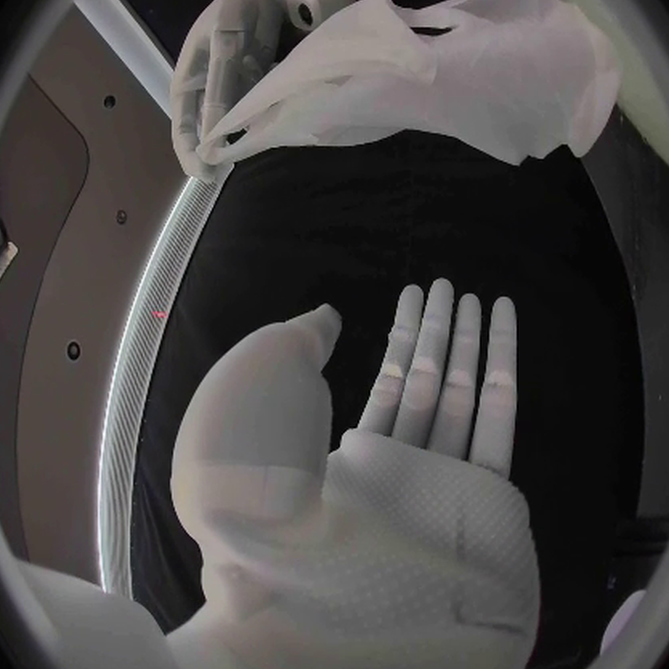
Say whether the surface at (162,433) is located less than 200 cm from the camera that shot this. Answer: yes
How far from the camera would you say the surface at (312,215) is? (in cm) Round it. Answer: 78
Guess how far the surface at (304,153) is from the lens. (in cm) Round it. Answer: 93
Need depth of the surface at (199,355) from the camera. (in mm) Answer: 865
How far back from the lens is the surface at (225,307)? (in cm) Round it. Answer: 86
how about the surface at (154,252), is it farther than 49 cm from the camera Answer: yes
